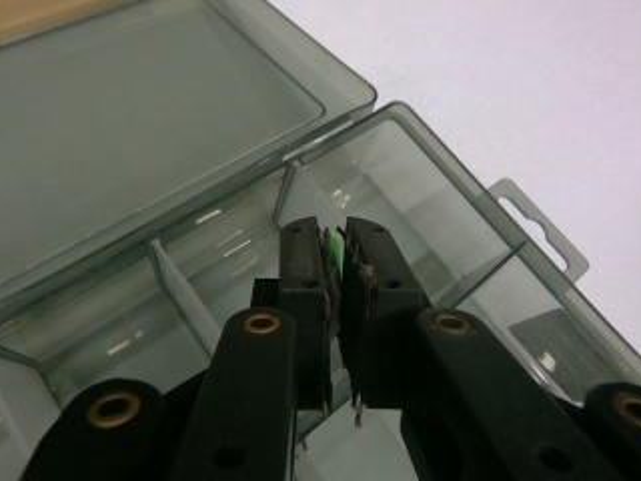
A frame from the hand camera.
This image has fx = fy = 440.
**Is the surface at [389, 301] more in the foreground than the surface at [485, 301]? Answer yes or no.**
yes

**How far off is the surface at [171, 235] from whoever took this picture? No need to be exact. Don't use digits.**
thirteen centimetres

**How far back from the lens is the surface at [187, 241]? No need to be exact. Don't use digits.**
sixteen centimetres

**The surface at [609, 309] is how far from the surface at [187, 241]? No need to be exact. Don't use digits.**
eighteen centimetres

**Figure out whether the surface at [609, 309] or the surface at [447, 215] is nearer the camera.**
the surface at [447, 215]

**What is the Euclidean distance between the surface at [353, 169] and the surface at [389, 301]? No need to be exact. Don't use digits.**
eleven centimetres

